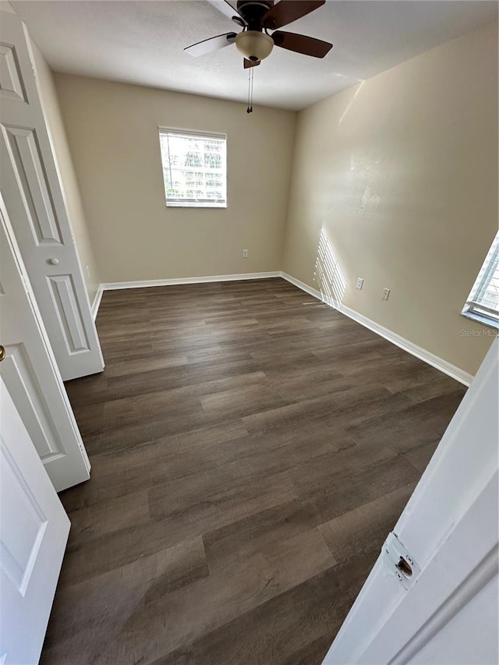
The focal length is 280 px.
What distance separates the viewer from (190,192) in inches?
155

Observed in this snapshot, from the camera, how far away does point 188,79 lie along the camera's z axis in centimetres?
296

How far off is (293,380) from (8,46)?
2.50 meters

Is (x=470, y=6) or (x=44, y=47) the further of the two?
(x=44, y=47)

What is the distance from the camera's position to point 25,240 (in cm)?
168

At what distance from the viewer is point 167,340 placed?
277 centimetres

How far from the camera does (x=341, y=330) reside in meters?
3.15

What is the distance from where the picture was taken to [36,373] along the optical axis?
3.69 ft

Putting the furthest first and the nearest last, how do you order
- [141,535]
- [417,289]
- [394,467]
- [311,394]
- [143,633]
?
[417,289], [311,394], [394,467], [141,535], [143,633]

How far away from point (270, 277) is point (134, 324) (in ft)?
8.60

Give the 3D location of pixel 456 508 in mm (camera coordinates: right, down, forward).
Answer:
(248, 211, 332)

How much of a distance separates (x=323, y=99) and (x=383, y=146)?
1308 millimetres

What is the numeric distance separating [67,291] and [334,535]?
2145 millimetres

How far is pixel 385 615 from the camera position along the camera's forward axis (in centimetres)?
48

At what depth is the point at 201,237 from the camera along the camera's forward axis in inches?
166

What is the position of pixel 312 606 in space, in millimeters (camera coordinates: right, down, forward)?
(237, 1034, 1045)

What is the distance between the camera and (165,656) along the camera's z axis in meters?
0.91

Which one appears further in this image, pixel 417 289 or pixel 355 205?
pixel 355 205

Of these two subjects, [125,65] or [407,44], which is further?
[125,65]

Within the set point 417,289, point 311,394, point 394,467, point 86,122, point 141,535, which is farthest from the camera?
point 86,122

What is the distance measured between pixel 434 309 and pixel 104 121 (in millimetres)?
4128

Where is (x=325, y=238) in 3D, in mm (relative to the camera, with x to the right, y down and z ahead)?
(1039, -1279, 3779)

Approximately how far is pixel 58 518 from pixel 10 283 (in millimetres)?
919
